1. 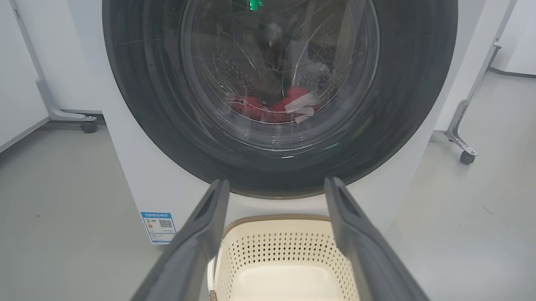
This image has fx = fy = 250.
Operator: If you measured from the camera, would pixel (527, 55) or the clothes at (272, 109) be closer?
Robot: The clothes at (272, 109)
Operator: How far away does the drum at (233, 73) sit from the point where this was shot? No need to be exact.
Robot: 43 cm
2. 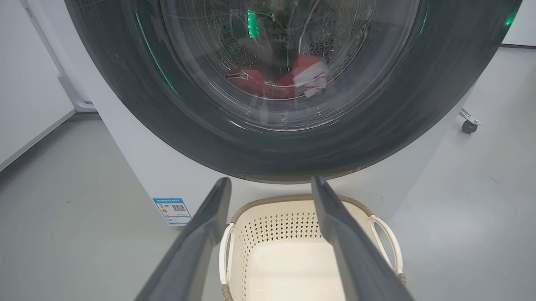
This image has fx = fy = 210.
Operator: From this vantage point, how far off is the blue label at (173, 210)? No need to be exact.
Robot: 45 cm
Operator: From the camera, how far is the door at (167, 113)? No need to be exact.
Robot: 28 cm
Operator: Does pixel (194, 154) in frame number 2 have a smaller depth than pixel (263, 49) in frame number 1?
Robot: Yes
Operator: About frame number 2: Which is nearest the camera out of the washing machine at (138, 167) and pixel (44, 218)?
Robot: The washing machine at (138, 167)
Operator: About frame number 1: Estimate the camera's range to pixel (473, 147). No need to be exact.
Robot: 109 cm
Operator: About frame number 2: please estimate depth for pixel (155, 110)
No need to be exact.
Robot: 27 cm
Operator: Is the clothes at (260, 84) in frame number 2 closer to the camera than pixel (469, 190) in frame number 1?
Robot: Yes
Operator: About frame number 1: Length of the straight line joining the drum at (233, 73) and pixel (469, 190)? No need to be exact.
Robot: 90 cm
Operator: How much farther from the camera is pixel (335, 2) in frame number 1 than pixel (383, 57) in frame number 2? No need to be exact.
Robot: 6 cm
